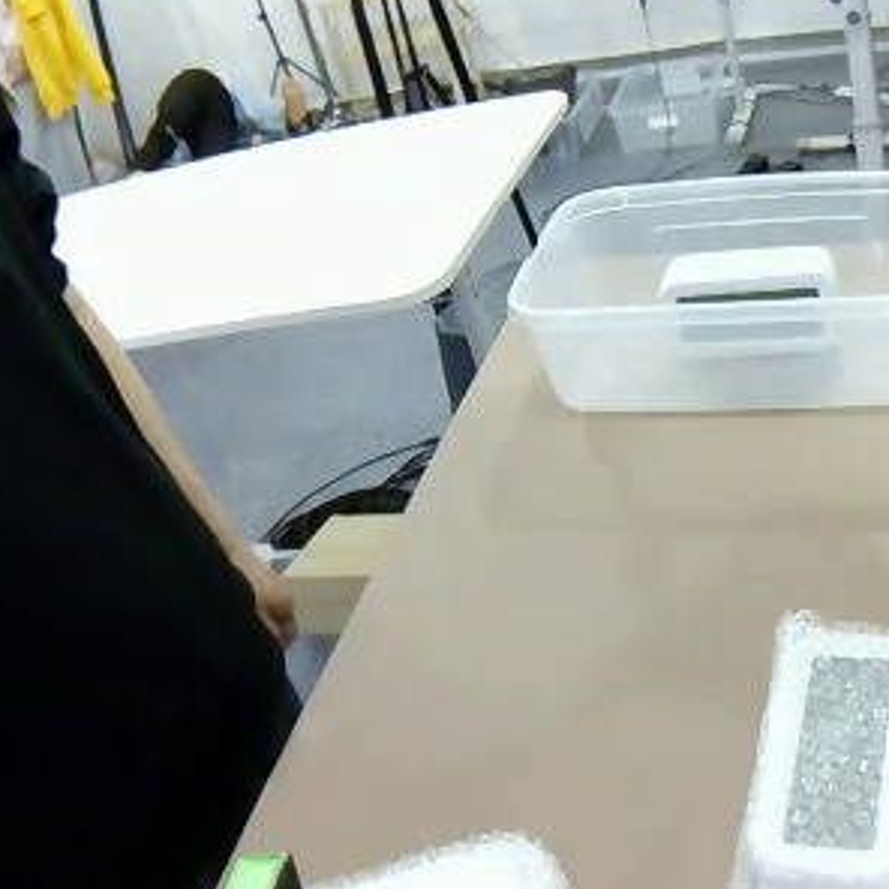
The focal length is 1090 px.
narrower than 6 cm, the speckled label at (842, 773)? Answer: Yes
